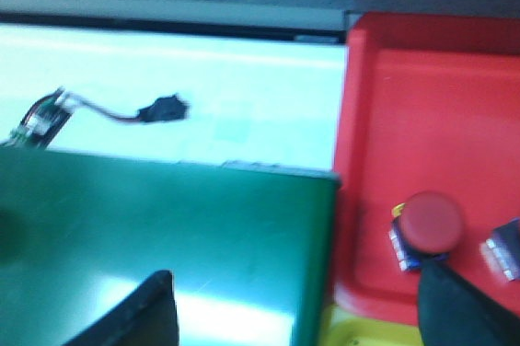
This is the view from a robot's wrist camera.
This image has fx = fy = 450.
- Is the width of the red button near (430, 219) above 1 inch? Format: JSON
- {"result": true}
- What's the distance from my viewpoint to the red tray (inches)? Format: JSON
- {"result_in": 15}
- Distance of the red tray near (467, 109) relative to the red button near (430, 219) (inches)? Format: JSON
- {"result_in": 6}
